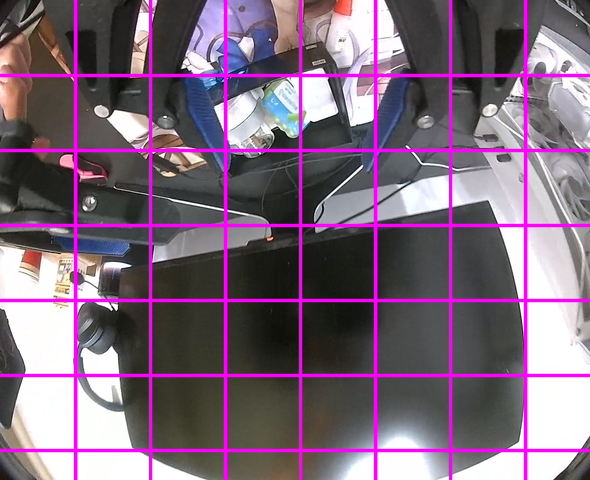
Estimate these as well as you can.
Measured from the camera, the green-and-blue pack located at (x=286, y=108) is 265 mm away.
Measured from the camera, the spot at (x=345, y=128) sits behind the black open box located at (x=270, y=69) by 78 mm.
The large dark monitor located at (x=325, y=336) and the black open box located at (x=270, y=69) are 292 mm apart.
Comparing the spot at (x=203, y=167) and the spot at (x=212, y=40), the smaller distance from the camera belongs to the spot at (x=212, y=40).
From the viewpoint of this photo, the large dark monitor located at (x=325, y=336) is 245 mm away.
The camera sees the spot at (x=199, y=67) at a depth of 220 mm.
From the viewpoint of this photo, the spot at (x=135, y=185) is 397 mm away.
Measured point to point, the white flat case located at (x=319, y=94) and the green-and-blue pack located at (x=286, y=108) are 45 mm apart.
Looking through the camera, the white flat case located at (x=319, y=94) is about 247 mm away.
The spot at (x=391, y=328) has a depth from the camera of 229 mm.
